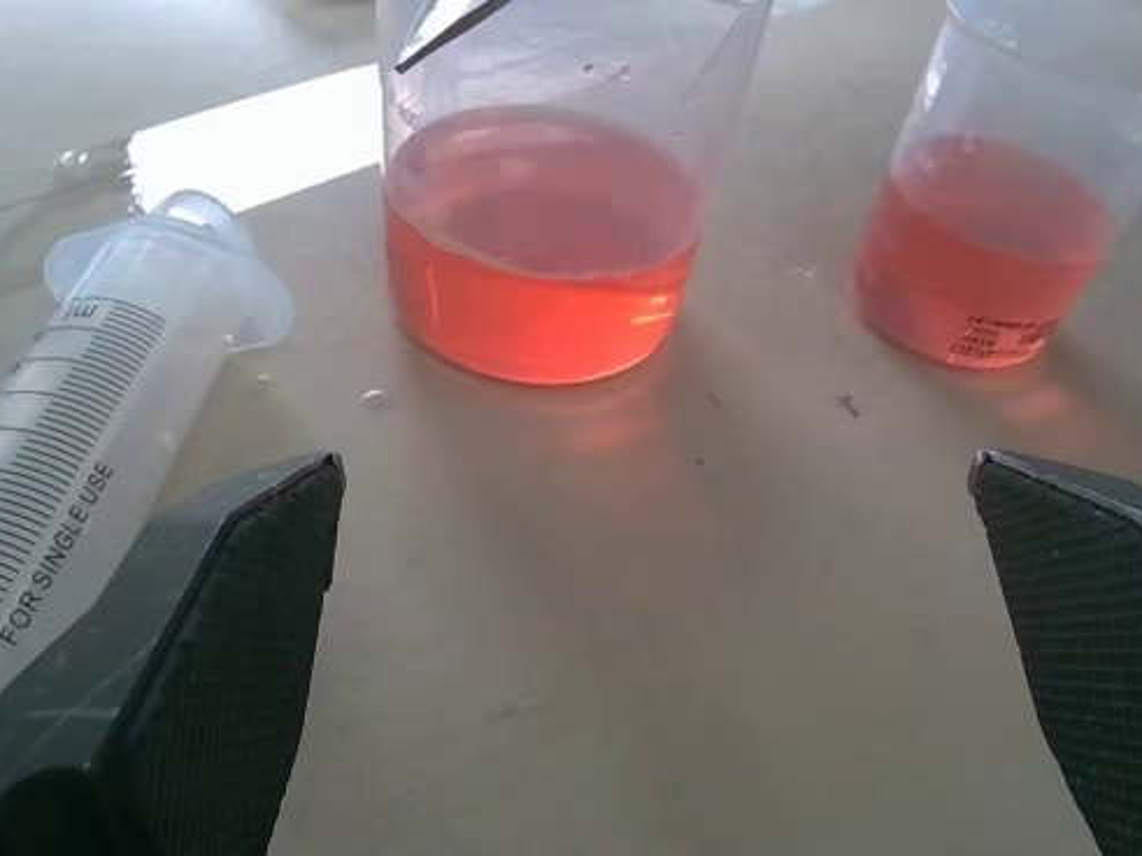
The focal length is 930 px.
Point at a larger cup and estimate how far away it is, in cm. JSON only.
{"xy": [985, 212], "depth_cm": 23.1}
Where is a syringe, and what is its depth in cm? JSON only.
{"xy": [33, 508], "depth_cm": 16.0}
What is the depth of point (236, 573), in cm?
7.1
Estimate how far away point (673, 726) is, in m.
0.174
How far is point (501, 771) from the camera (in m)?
0.165
